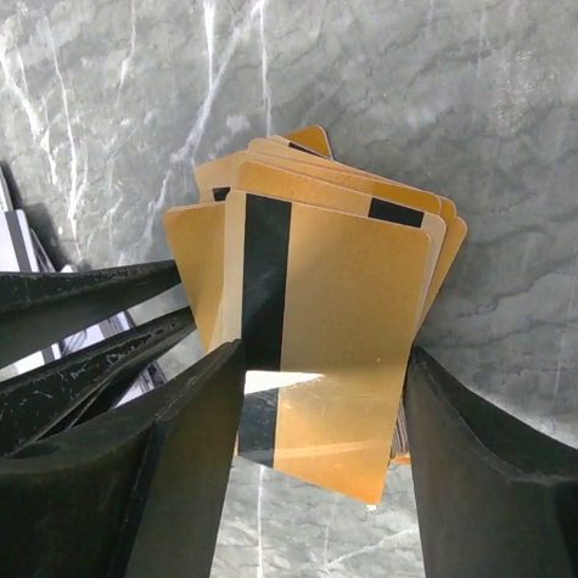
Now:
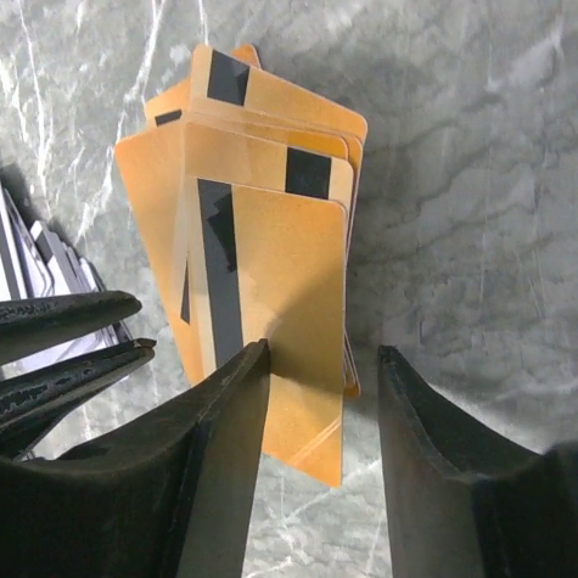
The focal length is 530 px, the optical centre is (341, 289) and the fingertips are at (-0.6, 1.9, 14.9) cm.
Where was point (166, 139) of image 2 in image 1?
[223, 211]
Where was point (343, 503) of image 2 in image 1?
[392, 556]
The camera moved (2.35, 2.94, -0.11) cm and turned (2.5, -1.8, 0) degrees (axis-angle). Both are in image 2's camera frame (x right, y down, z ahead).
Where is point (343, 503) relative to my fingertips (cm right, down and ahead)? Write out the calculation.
Same point in image 1: (392, 556)
Lens distortion: small
With the camera's turn undone = (392, 556) rotated by (-2.5, 1.8, 0) degrees = (410, 587)
Disparity in y = 587 − 503 = 84 px
Pixels from centre = 587 − 289 = 298 px
Depth = (focal length × move down − pixels from centre × move ahead) ÷ disparity = (530 × 2.94 − 298 × (-0.11)) ÷ 84 = (1558.2 − (-32.78)) ÷ 84 = 1590.98 ÷ 84 = 18.9 cm
Right of the camera = (x − centre x) × depth ÷ focal length = (343 − 341) × 18.9 ÷ 530 = 0.1 cm
Down from the camera = (y − centre y) × depth ÷ focal length = (503 − 289) × 18.9 ÷ 530 = 7.6 cm
From the fingertips = (right, down, depth) − fingertips = (0.1, 7.6, 18.9) − (-0.6, 1.9, 14.9) = (0.7, 5.7, 4.0) cm
If I closed now, would that point be between the fingertips? no
